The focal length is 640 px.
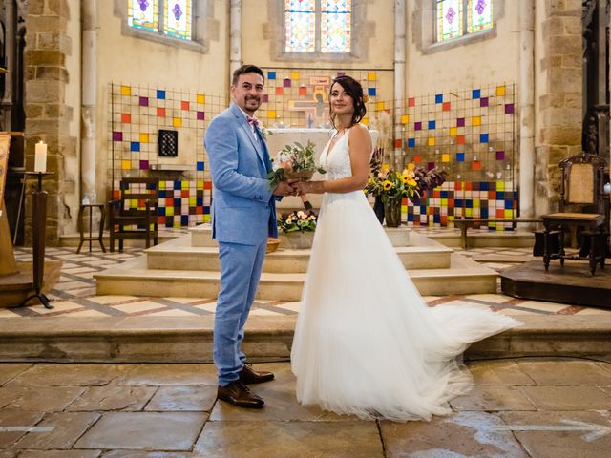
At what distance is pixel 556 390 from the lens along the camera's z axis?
296 cm

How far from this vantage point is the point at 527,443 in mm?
2326

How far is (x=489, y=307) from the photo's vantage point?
14.8 feet

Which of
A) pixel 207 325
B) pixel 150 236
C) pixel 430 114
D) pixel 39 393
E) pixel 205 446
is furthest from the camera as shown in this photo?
pixel 430 114

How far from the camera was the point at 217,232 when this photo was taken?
275 centimetres

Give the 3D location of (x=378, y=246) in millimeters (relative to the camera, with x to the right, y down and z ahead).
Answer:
(337, 81, 2949)

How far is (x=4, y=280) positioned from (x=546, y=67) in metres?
6.96

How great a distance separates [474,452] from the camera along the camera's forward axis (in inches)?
88.4

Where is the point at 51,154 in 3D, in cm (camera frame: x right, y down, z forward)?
(-321, -95, 808)

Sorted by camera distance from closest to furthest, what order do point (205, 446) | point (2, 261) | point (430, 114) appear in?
point (205, 446) → point (2, 261) → point (430, 114)

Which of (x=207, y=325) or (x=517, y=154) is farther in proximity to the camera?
(x=517, y=154)

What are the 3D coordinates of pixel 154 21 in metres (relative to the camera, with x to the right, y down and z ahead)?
(-2.35, -3.22, 9.93)

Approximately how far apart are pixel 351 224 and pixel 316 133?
3.96 m

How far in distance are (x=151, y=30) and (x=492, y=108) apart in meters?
5.30

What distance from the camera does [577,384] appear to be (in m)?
3.07

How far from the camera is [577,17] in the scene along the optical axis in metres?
8.15

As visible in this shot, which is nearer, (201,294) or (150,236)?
(201,294)

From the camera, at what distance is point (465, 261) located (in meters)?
5.75

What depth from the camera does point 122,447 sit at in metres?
2.28

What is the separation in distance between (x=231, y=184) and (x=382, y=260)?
795 mm

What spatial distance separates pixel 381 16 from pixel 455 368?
28.4 feet

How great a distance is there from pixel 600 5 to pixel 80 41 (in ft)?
23.0

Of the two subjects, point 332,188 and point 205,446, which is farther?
point 332,188
